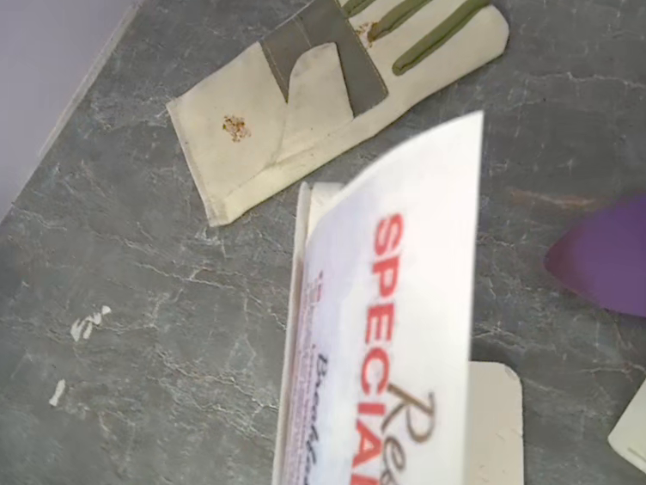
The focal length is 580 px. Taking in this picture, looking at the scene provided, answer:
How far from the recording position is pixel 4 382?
1.573ft

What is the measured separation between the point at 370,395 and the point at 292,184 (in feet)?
1.167

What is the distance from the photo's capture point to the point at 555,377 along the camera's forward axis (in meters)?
0.315

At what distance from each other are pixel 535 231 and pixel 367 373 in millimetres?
296

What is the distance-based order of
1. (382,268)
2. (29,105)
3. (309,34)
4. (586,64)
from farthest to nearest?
(29,105)
(309,34)
(586,64)
(382,268)

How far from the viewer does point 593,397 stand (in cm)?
30.3

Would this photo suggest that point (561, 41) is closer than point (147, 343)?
Yes

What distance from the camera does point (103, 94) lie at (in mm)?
560

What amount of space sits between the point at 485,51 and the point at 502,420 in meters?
0.236

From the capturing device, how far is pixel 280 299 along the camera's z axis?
1.326 feet

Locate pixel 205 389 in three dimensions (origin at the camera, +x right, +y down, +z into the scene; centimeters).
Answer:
(-8.0, 9.6, 40.2)

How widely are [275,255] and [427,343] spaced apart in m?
0.344

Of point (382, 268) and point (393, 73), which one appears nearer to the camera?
point (382, 268)

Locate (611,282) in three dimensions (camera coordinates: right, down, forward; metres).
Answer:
(0.162, 0.021, 0.310)

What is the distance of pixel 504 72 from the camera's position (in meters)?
0.402

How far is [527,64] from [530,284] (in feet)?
0.482

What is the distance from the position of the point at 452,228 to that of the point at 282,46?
0.430 metres

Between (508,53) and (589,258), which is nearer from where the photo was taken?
(589,258)

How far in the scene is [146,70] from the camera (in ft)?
1.798

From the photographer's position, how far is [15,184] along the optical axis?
58.0 centimetres

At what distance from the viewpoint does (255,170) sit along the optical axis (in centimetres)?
45.0

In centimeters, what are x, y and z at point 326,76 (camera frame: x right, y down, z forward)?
(0.6, -11.4, 45.2)

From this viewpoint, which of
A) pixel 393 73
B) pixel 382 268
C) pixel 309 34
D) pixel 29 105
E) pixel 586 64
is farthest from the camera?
pixel 29 105
